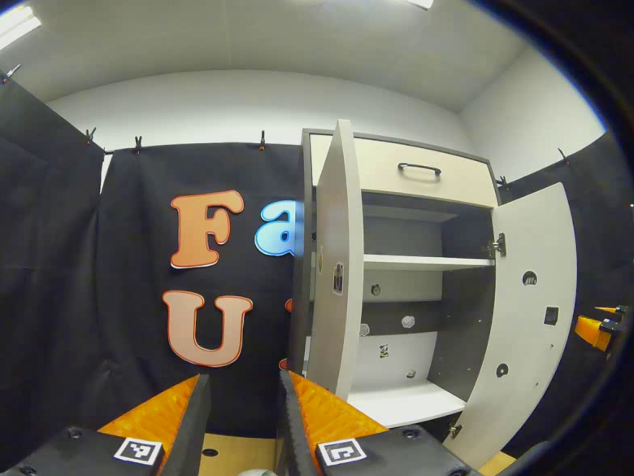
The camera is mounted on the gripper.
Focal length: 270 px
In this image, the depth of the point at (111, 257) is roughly 77 cm.
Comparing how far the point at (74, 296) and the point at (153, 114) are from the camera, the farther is the point at (153, 114).
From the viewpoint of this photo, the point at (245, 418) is 79 cm away.
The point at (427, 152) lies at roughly 62 cm from the camera.
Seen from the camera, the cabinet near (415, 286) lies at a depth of 85 cm.
